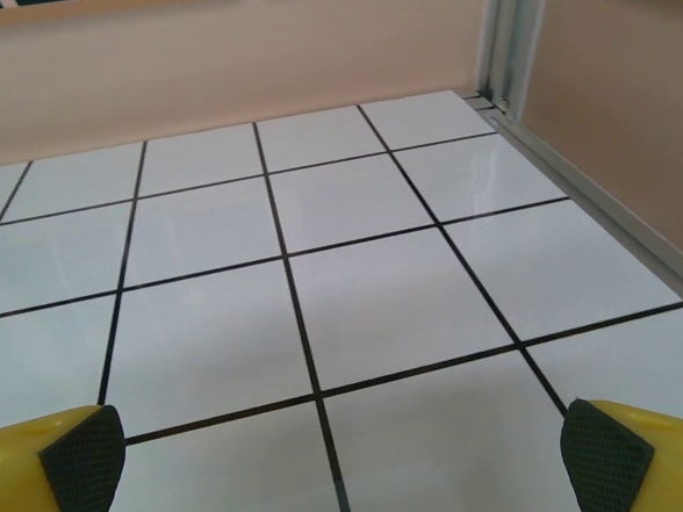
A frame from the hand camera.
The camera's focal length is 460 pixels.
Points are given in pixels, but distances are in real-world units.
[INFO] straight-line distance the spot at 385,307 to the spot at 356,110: 9.8 inches
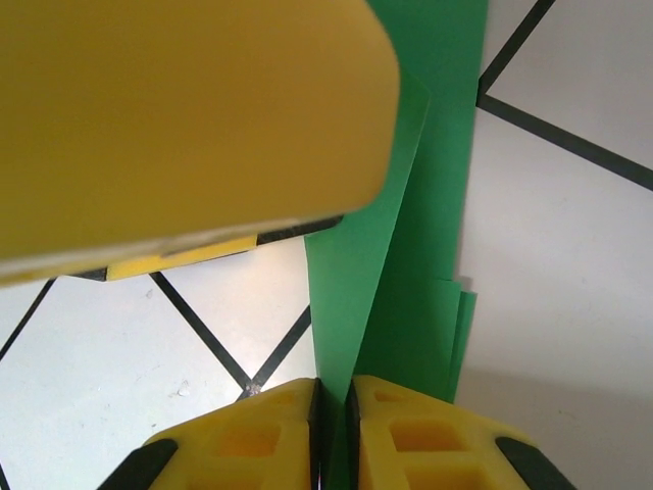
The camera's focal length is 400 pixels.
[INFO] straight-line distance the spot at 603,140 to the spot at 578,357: 1.9 inches
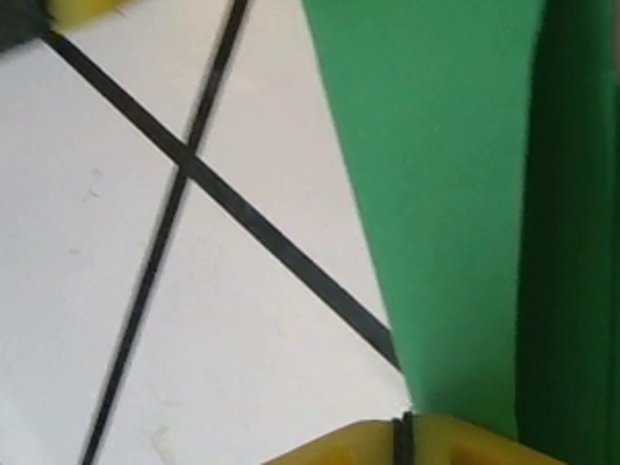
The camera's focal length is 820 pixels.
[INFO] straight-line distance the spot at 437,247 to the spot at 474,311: 0.3 inches
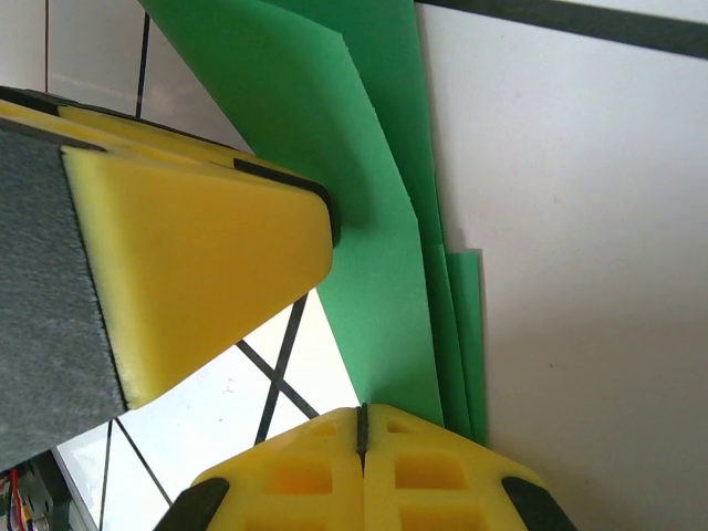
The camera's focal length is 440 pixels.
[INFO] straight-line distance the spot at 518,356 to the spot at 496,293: 0.5 inches
